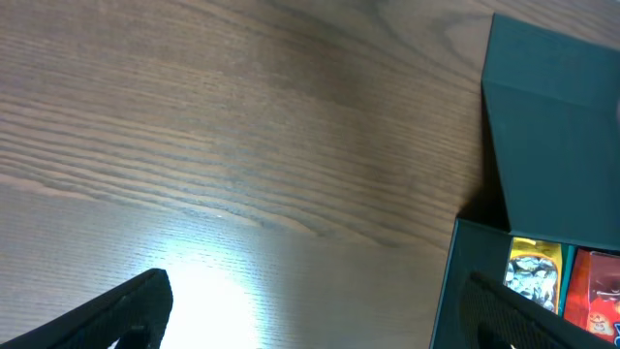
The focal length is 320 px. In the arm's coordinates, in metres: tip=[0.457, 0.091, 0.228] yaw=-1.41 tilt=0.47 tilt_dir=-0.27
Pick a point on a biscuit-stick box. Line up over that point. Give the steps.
Biscuit-stick box: at (593, 299)
Where the gripper would land: (265, 199)
Offset right in the picture ≈ 0.342 m
Offset up in the picture ≈ -0.104 m
Picture right, in the arm's axes = (cos(yaw), sin(yaw)) = (cos(-1.41), sin(-1.41)) = (0.160, -0.987)
Picture up, in the arm's axes = (-sin(yaw), cos(yaw)) = (0.987, 0.160)
Move = offset right × picture right + offset up × picture up = 0.342 × (0.160, -0.987) + (-0.104) × (0.987, 0.160) = (-0.048, -0.354) m
New position = tip + move = (0.457, 0.091) + (-0.048, -0.354) = (0.409, -0.263) m
Length of the move = √((-0.048)² + (-0.354)²) = 0.357 m
Lined up already (within 0.02 m)? 0.357 ≥ 0.02, so no
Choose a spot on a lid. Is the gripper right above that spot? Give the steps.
Lid: at (552, 73)
Where the gripper would land: (265, 199)
Offset right in the picture ≈ 0.349 m
Offset up in the picture ≈ 0.152 m
Picture right, in the arm's axes = (cos(yaw), sin(yaw)) = (cos(-1.41), sin(-1.41)) = (0.160, -0.987)
Picture up, in the arm's axes = (-sin(yaw), cos(yaw)) = (0.987, 0.160)
Move = offset right × picture right + offset up × picture up = 0.349 × (0.160, -0.987) + 0.152 × (0.987, 0.160) = (0.206, -0.320) m
New position = tip + move = (0.457, 0.091) + (0.206, -0.320) = (0.663, -0.229) m
Length of the move = √(0.206² + (-0.320)²) = 0.381 m
Lined up (within 0.02 m)? 0.381 ≥ 0.02, so no
